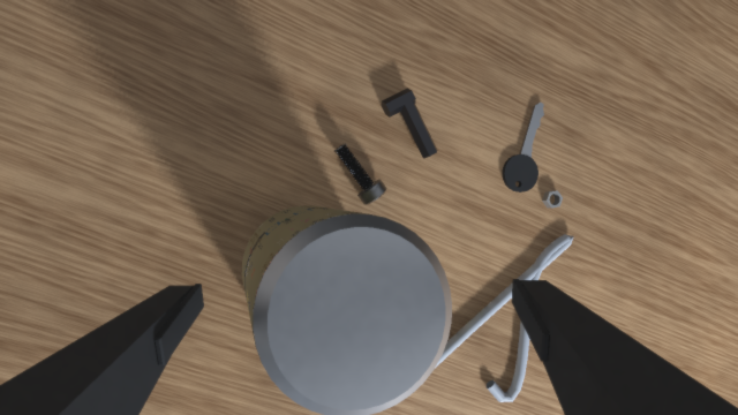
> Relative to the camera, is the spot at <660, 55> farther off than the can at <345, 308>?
yes
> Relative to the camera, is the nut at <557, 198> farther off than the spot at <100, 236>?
yes
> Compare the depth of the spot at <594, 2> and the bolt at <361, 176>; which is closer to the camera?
The bolt at <361, 176> is nearer.
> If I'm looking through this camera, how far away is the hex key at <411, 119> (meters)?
It's 0.293 m away.
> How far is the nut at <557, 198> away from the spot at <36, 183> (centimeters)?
Close to 27.8 cm.
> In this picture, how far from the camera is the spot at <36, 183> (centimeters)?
Roughly 25.4 cm from the viewpoint.
